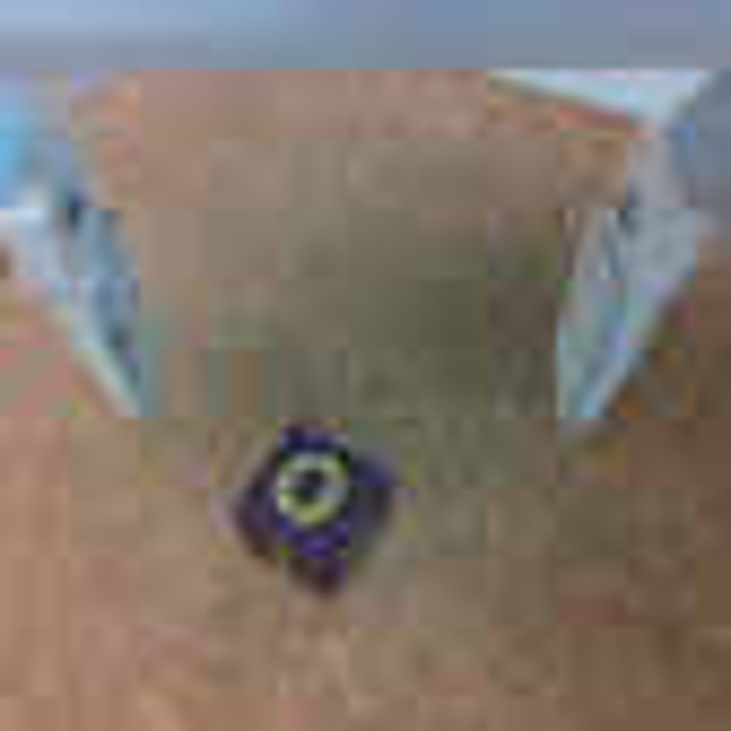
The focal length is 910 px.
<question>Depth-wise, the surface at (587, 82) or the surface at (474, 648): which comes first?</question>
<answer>The surface at (474, 648).</answer>
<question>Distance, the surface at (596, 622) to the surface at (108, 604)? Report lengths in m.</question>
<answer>0.155 m.</answer>
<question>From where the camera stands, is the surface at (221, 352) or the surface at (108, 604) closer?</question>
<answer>The surface at (108, 604).</answer>
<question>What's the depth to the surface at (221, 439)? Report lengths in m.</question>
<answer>0.329 m.</answer>
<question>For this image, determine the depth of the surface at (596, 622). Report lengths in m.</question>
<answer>0.288 m.</answer>
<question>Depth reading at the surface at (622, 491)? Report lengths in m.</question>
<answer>0.312 m.</answer>
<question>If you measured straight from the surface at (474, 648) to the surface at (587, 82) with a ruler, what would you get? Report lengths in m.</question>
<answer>0.264 m.</answer>
